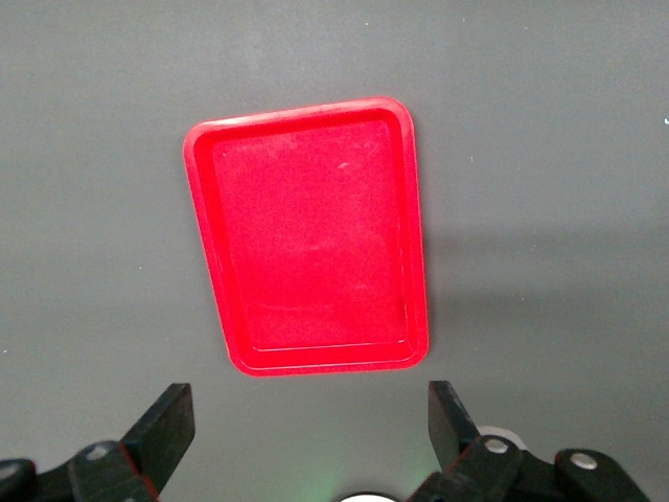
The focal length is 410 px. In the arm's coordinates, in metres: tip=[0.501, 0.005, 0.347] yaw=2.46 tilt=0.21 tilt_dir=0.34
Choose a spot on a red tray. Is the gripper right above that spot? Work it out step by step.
Red tray: at (305, 192)
Where the gripper would land: (360, 231)
Offset right in the image ≈ -0.066 m
Offset up in the image ≈ 0.048 m
Image right, in the arm's axes = (cos(yaw), sin(yaw)) = (cos(2.46), sin(2.46)) = (-0.777, 0.630)
Image up, in the arm's axes = (-sin(yaw), cos(yaw)) = (-0.630, -0.777)
Move = offset right × image right + offset up × image up = -0.066 × (-0.777, 0.630) + 0.048 × (-0.630, -0.777) = (0.021, -0.079) m
New position = tip + move = (0.501, 0.005) + (0.021, -0.079) = (0.522, -0.074) m
Length of the move = √(0.021² + (-0.079)²) = 0.082 m
Lined up (within 0.02 m)? 0.082 ≥ 0.02, so no
